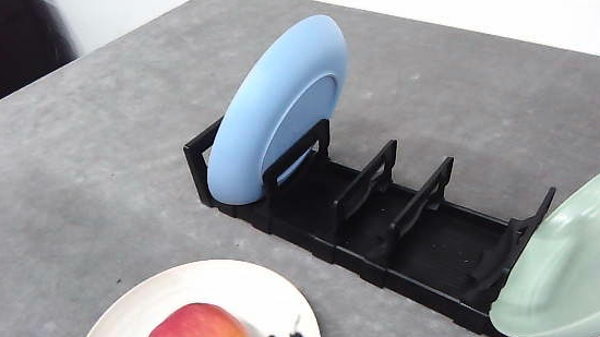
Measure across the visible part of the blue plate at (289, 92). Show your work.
Physical size ≈ 18.3 cm
Edge pixels: (209, 187), (341, 34)
Size in the image = √((341 - 209)² + (187 - 34)²) = 202 px
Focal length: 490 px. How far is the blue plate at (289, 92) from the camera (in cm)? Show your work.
Depth = focal length · physical size / size in the image = 490 · 18.3 / 202 = 44.4 cm
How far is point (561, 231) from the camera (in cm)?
42.2
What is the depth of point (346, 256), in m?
0.459
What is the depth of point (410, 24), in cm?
80.2
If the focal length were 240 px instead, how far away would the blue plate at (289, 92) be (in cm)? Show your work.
Depth = focal length · physical size / size in the image = 240 · 18.3 / 202 = 21.7 cm
